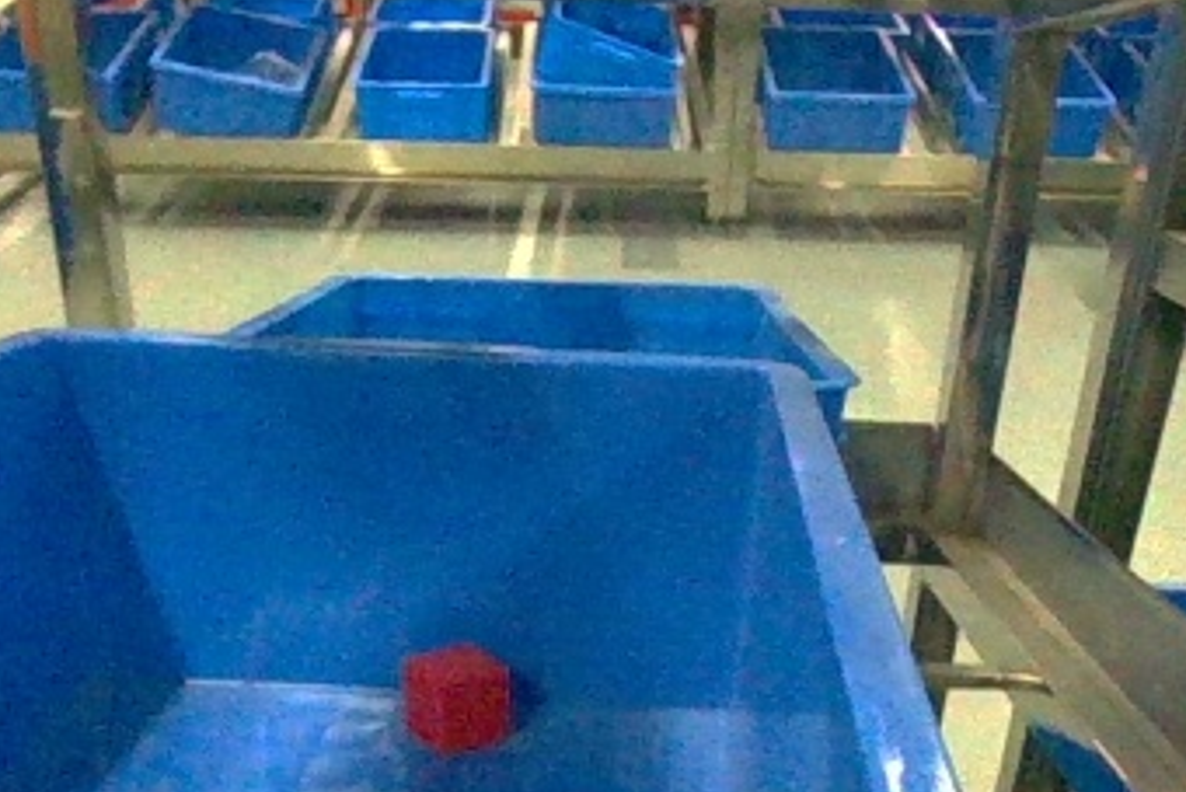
Width of the red magnetic block please.
(A) 0.084 metres
(B) 0.149 metres
(C) 0.027 metres
(D) 0.047 metres
D
